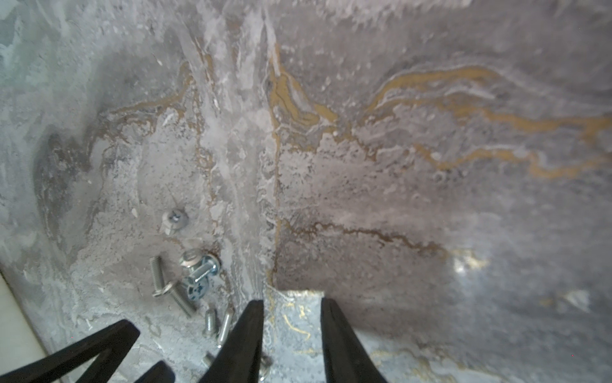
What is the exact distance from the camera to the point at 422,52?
6.4cm

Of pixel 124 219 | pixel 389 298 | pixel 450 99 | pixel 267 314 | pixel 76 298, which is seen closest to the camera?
pixel 450 99

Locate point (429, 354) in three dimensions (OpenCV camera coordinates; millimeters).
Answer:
(53, 60, 83)

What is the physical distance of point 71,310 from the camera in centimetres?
21.3

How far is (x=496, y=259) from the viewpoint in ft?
0.224

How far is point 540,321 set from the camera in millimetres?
67

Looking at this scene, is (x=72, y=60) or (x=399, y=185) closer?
(x=399, y=185)

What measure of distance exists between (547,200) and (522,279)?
2.4 centimetres

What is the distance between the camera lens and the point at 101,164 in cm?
14.0

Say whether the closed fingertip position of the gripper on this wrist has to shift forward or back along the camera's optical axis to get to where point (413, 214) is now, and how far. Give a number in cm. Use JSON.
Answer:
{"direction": "back", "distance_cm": 2.0}

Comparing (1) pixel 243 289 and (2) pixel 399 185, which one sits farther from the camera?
(1) pixel 243 289

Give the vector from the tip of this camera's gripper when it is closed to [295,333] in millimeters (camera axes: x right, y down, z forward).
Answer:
(0, 17, 12)

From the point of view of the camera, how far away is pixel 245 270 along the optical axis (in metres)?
0.111

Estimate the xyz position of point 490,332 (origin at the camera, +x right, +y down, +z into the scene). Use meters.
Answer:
(0.068, 0.046, 0.073)

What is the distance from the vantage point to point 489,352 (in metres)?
0.075

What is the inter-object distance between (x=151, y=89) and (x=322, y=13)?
0.298ft

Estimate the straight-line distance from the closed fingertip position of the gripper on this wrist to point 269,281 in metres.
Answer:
0.019

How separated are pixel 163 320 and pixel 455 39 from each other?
209mm

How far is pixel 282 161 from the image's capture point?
0.090 m

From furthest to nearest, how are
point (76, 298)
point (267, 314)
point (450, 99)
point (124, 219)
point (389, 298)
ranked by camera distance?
1. point (76, 298)
2. point (124, 219)
3. point (267, 314)
4. point (389, 298)
5. point (450, 99)

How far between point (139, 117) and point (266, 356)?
0.466 ft

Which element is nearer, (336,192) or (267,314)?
(336,192)

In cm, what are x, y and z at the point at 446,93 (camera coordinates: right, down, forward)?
(4.6, -2.7, 6.4)

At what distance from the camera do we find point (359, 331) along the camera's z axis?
0.093m

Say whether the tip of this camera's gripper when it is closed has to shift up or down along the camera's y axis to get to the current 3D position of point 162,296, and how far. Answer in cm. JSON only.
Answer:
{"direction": "down", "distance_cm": 1.8}

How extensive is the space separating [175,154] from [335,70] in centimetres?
8.8

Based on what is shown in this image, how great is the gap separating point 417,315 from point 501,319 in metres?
0.025
